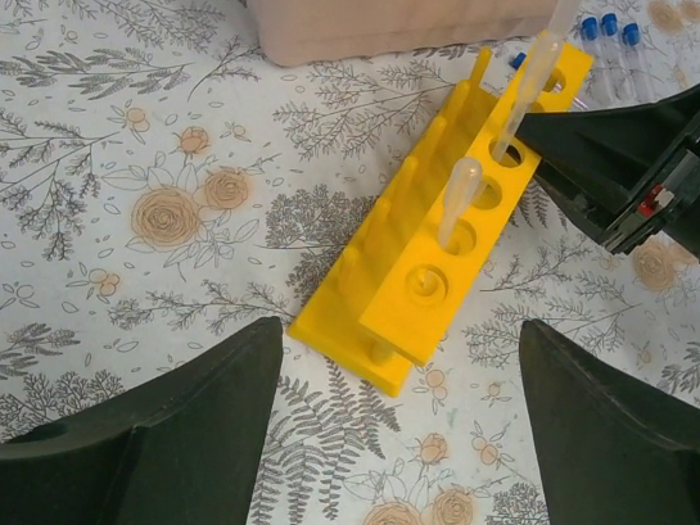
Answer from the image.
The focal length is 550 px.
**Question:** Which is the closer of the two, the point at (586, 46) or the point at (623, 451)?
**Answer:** point at (623, 451)

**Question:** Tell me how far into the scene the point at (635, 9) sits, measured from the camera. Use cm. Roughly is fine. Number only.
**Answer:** 50

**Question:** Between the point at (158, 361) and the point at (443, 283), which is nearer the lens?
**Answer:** point at (443, 283)

